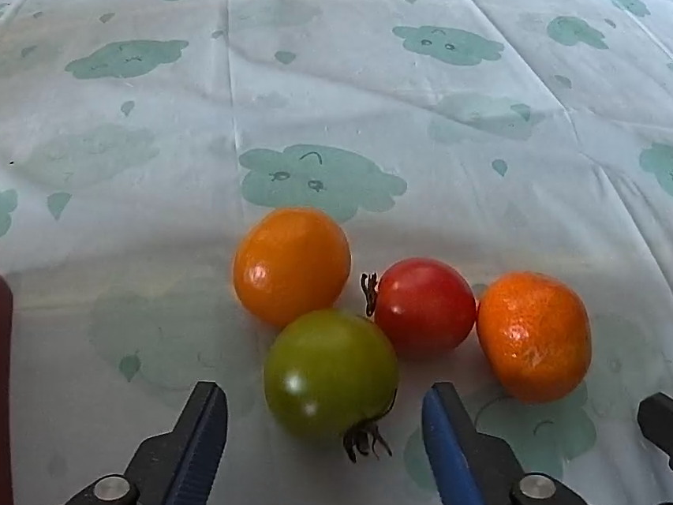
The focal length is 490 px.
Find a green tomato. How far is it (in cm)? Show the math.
Position in the image: (330, 372)
Endpoints: (264, 374), (398, 370)
Span in the image = √((398 − 264)² + (374 − 370)²) = 134 px
Actual span ≈ 3.5 cm
Depth = focal length × actual span / span in the image = 490 × 3.5 / 134 = 12.8 cm
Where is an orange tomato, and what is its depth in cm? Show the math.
Position in the image: (291, 265)
Endpoints: (234, 287), (347, 240)
Span in the image = √((347 − 234)² + (287 − 240)²) = 122 px
Actual span ≈ 3.7 cm
Depth = focal length × actual span / span in the image = 490 × 3.7 / 122 = 14.9 cm
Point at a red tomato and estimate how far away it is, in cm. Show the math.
Position in the image: (423, 304)
Endpoints: (406, 260), (438, 353)
Span in the image = √((438 − 406)² + (353 − 260)²) = 98 px
Actual span ≈ 3.0 cm
Depth = focal length × actual span / span in the image = 490 × 3.0 / 98 = 15.0 cm
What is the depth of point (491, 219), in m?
0.187
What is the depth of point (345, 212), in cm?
18.4
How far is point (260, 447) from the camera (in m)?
0.136
